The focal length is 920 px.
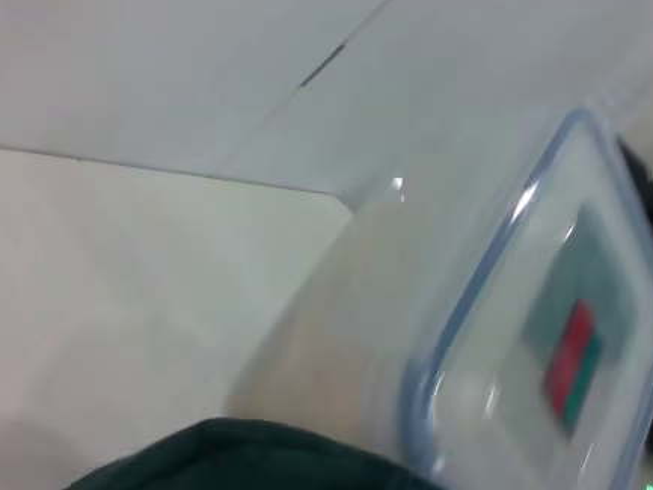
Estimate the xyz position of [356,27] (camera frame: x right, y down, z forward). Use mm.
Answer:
(20, -144, 615)

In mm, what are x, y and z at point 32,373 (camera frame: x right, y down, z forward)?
(-136, 60, 431)

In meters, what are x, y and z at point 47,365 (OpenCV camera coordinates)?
(-0.133, 0.058, 0.442)

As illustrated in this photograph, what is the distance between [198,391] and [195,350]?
31mm

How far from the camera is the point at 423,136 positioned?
2.828 ft

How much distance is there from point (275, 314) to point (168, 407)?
167 mm

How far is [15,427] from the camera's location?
402mm

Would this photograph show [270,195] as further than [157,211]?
Yes

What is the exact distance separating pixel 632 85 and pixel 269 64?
678 millimetres

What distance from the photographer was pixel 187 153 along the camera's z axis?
0.638m

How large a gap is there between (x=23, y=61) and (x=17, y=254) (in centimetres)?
9.6

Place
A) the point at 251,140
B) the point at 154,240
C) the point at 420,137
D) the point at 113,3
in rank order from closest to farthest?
the point at 113,3
the point at 154,240
the point at 251,140
the point at 420,137

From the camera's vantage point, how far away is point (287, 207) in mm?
775

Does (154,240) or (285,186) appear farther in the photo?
(285,186)

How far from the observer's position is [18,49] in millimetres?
452

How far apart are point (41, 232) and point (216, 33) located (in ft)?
0.487

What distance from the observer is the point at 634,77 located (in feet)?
3.599

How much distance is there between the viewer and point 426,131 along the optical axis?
0.859 m

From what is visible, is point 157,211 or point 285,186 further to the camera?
point 285,186

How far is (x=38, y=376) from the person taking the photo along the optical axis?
0.433 meters

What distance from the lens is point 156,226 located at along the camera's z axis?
1.954 feet

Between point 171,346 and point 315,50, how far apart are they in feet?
0.720

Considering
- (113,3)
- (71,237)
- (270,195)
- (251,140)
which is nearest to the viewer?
(113,3)
